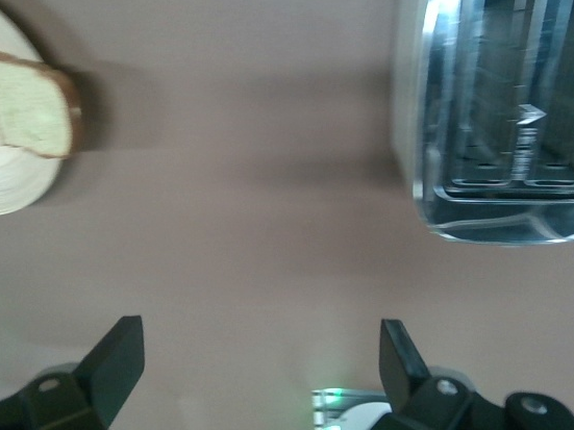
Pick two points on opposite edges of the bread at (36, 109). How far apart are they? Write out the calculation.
Actual span ≈ 11.1 cm
Opposite edges: (24, 60), (49, 156)
Span in the image = √((49 - 24)² + (156 - 60)²) = 99 px
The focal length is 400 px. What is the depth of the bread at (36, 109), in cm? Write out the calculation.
Distance from the camera = focal length · actual span / span in the image = 400 · 11.1 / 99 = 44.8 cm
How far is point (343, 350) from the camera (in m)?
0.618
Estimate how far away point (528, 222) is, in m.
0.306
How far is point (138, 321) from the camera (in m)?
0.147
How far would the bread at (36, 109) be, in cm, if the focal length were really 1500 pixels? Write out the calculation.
Distance from the camera = focal length · actual span / span in the image = 1500 · 11.1 / 99 = 168.2 cm
